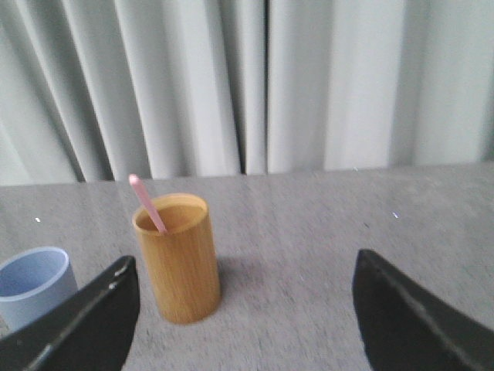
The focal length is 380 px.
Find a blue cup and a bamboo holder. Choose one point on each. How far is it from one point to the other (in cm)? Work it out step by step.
Blue cup: at (36, 277), depth ~ 43.3 cm
Bamboo holder: at (179, 255), depth ~ 40.4 cm
Offset in the image plane ~ 16.9 cm
Depth offset = 43.3 - 40.4 = 2.9 cm
Straight-line distance = sqrt(offset in the image plane**2 + depth offset**2) = sqrt(16.9**2 + 2.9**2) = 17.1 cm
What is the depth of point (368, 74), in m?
0.680
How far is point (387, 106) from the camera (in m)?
0.695
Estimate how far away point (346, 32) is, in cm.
66.1
